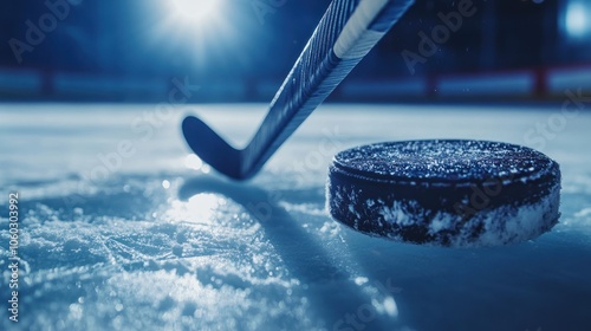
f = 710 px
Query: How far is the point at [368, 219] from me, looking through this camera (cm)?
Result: 24.1
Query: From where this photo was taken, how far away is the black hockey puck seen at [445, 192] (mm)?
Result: 224
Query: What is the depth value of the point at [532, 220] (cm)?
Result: 23.2
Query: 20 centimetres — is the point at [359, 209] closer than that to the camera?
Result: nope
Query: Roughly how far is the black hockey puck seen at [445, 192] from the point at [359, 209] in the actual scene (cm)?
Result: 3.2
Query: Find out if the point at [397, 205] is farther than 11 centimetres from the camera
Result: yep
